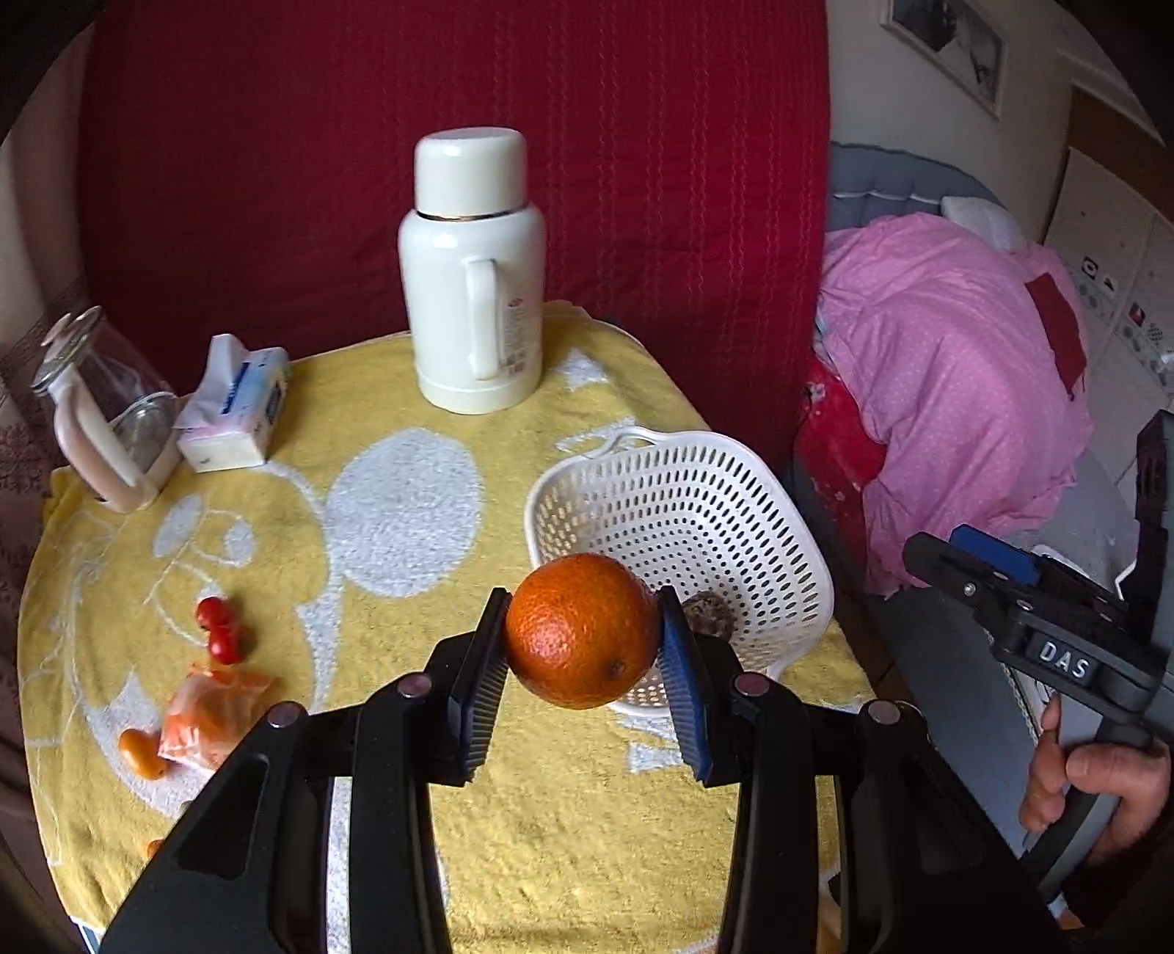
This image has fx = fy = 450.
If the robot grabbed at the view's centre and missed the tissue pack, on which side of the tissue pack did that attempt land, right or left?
right
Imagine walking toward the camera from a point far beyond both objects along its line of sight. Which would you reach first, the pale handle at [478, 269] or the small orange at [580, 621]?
the pale handle
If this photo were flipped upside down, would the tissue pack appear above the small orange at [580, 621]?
no
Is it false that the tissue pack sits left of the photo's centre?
no
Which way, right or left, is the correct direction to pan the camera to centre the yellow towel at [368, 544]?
left
